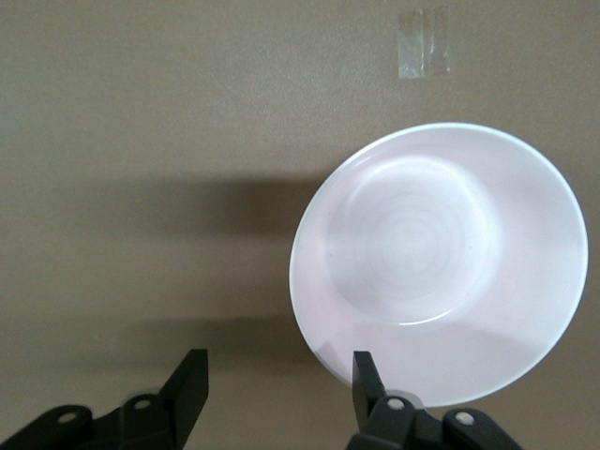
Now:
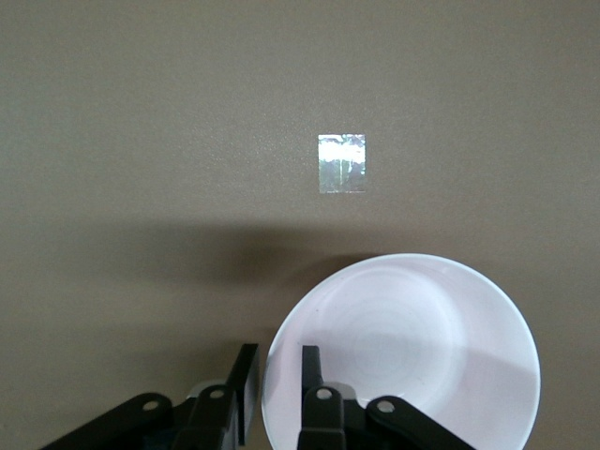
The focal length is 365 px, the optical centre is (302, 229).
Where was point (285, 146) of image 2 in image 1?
[359, 27]
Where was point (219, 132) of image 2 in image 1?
[286, 16]
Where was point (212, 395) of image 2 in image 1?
on the gripper
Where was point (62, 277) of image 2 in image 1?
[133, 190]
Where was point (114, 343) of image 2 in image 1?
[193, 255]
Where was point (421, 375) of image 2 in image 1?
[515, 267]
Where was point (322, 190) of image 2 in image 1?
[401, 76]
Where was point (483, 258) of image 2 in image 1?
[581, 140]
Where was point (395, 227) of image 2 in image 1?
[482, 112]
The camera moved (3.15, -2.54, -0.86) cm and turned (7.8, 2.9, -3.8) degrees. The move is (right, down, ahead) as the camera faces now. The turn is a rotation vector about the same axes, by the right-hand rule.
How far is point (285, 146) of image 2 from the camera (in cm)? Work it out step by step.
Match in image 1: (359, 27)
Lens distortion: small
With the camera's turn undone = (359, 27) rotated by (-7.8, -2.9, 3.8) degrees = (348, 92)
Disparity in x = 348 − 285 = 63 px
Pixels from centre = 348 − 302 = 46 px
Depth = (focal length × move right − pixels from centre × move ahead) / disparity = (365 × 3.15 − 46 × (-0.86)) / 63 = (1149.75 − (-39.56)) / 63 = 1189.31 / 63 = 18.9 cm
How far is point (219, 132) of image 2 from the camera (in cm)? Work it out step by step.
Match in image 1: (286, 16)
Lens distortion: small
With the camera's turn undone = (286, 16) rotated by (-7.8, -2.9, 3.8) degrees = (281, 76)
Disparity in x = 281 − 219 = 62 px
Pixels from centre = 281 − 302 = -21 px
Depth = (focal length × move right − pixels from centre × move ahead) / disparity = (365 × 3.15 − (-21) × (-0.86)) / 62 = (1149.75 − 18.06) / 62 = 1131.69 / 62 = 18.3 cm
